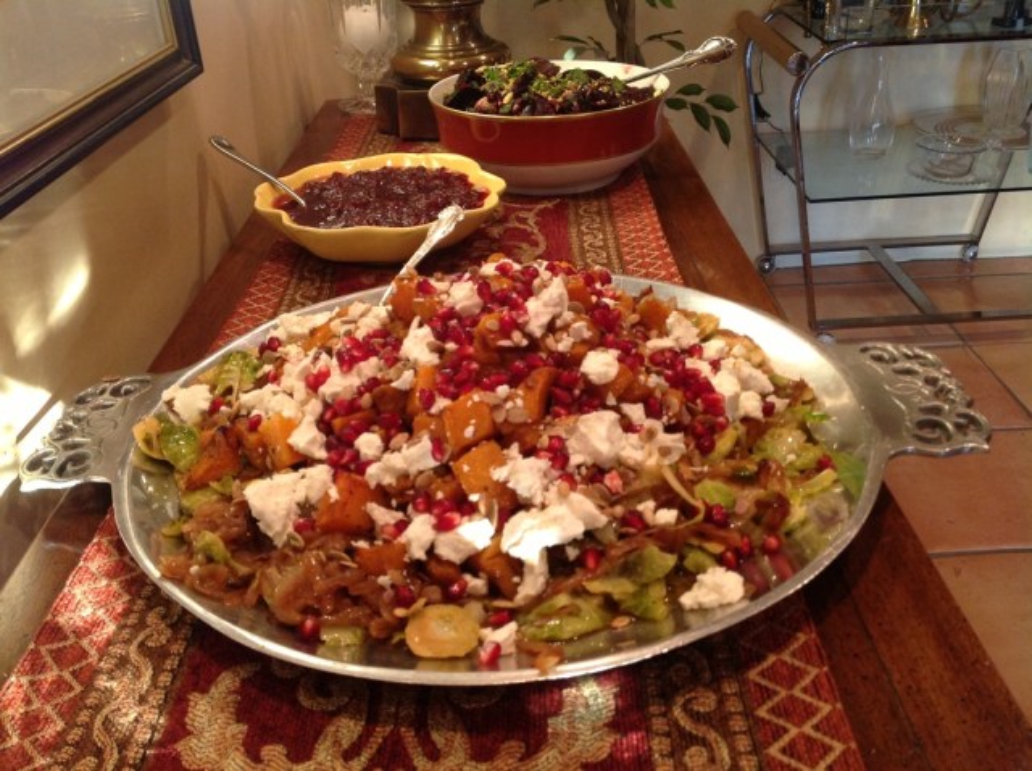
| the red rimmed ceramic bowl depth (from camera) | 1.38m |
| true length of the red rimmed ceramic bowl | 0.22m |
